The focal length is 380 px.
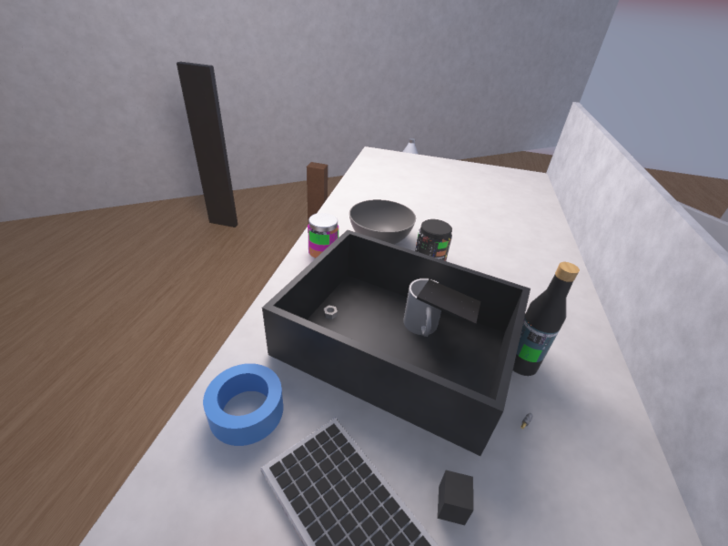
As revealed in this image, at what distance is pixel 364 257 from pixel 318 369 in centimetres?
29.6

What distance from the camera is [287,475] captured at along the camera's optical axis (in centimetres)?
51.7

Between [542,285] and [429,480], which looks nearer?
[429,480]

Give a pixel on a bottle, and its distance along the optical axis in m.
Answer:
(544,320), 0.622 m

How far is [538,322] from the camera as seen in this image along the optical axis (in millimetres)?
631

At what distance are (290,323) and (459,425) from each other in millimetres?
303

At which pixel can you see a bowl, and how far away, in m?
(382, 219), 1.092 m

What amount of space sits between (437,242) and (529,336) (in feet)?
1.051

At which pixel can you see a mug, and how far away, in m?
[419, 311], 0.729 m

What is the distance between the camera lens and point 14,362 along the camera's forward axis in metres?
1.733

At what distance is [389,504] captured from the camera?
49.6cm

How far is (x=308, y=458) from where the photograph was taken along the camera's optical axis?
538 millimetres

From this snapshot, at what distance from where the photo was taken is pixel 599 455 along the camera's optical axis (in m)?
0.588

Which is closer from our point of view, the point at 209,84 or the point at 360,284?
the point at 360,284

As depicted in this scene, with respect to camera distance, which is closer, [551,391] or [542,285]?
[551,391]

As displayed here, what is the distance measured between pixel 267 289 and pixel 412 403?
42.9cm

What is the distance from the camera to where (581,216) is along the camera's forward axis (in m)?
1.102

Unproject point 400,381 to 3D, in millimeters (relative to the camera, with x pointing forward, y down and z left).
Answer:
(566, 164, -55)

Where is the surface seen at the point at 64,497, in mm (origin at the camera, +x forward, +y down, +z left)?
(1311, 782, 1046)

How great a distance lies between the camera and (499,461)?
56.9 centimetres

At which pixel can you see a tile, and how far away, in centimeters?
[449, 301], 68.2 centimeters
